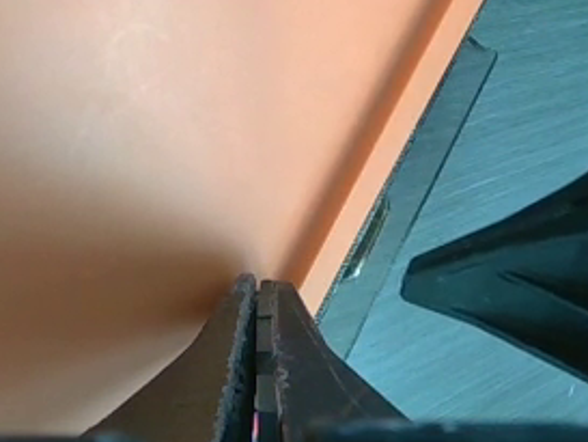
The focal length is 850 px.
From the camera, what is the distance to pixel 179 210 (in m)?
0.142

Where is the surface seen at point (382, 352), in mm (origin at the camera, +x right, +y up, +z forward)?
(44, -65, 425)

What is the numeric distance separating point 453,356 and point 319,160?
337mm

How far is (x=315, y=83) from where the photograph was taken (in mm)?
150

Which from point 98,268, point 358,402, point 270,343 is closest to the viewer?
point 358,402

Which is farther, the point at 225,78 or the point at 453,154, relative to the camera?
the point at 453,154

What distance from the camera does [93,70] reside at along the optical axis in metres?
0.120

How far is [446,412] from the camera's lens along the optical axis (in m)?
0.491

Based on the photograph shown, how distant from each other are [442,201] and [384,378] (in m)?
0.095

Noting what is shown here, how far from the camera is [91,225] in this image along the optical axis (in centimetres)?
13.1

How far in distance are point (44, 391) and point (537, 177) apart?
1.220 feet

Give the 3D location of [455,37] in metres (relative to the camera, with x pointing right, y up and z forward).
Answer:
(0.032, 0.036, 0.167)

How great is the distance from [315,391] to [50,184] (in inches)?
2.11

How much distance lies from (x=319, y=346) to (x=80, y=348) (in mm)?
48

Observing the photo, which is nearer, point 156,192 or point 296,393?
point 296,393

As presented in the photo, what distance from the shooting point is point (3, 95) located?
0.113 meters

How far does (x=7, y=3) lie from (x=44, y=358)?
0.057m

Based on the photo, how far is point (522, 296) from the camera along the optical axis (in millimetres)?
286

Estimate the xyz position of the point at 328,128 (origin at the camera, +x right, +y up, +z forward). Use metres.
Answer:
(0.006, 0.017, 0.157)

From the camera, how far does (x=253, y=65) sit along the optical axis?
139mm

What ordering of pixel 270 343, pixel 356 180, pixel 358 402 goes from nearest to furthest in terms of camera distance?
pixel 358 402 → pixel 270 343 → pixel 356 180

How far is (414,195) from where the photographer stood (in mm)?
396

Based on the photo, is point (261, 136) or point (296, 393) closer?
point (296, 393)
